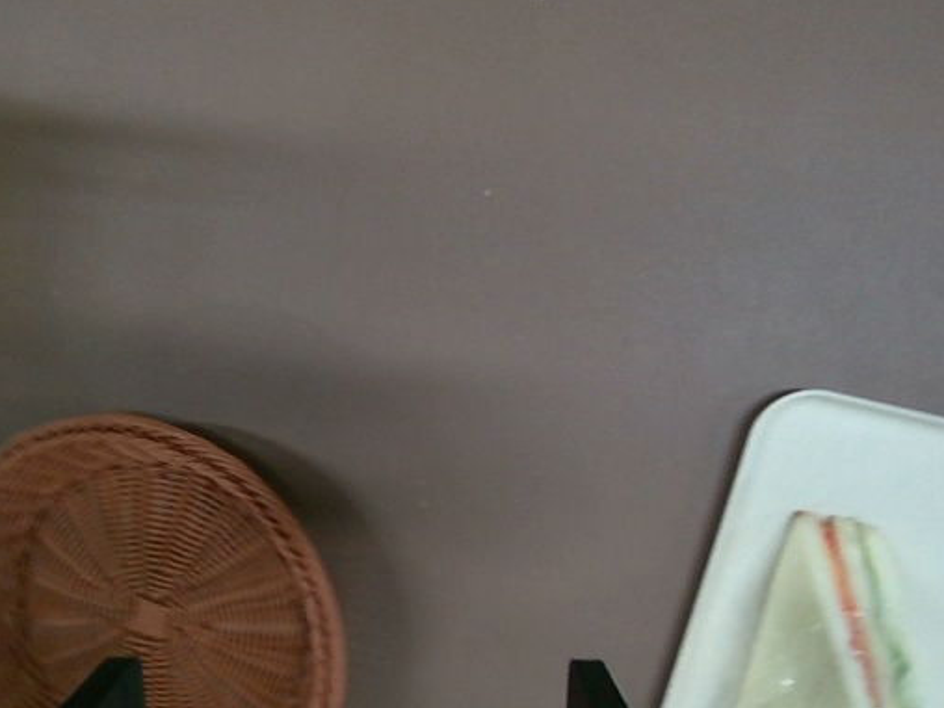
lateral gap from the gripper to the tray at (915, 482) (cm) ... right 30.0
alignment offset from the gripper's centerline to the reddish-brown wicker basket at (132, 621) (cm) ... left 18.5 and down 13.4
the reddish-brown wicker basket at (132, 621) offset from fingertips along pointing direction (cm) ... 32.4
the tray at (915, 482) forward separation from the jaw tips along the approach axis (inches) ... 9.7
